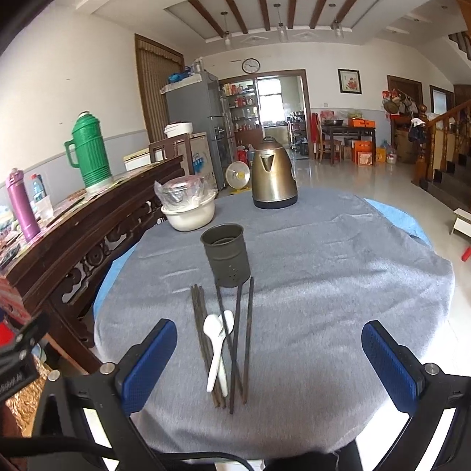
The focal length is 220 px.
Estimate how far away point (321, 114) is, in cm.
380.8
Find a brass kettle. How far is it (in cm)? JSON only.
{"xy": [273, 181], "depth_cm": 67.7}
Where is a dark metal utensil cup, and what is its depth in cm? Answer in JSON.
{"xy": [225, 260], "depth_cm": 39.4}
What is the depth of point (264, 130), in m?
4.333
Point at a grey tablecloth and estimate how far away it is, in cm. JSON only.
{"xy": [337, 275], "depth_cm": 40.3}
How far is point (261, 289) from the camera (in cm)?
40.1
